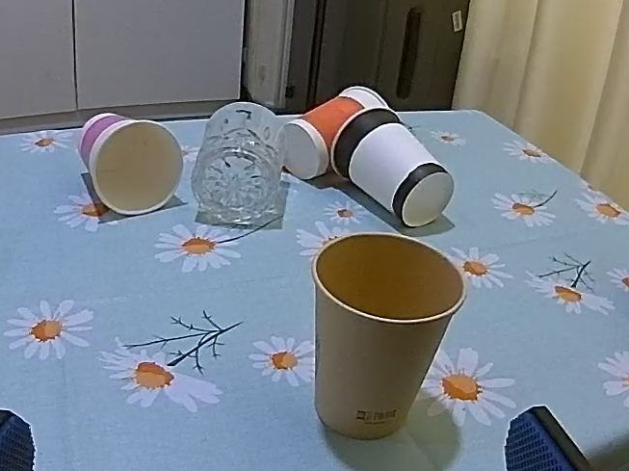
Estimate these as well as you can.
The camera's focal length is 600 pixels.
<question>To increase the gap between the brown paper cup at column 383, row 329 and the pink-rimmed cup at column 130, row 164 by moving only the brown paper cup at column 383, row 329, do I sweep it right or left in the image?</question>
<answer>right</answer>
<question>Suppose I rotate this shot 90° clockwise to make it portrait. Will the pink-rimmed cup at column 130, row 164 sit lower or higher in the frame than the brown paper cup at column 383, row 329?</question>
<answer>higher</answer>
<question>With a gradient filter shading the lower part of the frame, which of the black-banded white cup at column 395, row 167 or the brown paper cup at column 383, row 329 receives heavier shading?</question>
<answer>the brown paper cup</answer>
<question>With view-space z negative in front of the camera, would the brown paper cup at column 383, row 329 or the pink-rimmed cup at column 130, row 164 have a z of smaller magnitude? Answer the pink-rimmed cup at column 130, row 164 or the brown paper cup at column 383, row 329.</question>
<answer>the brown paper cup</answer>
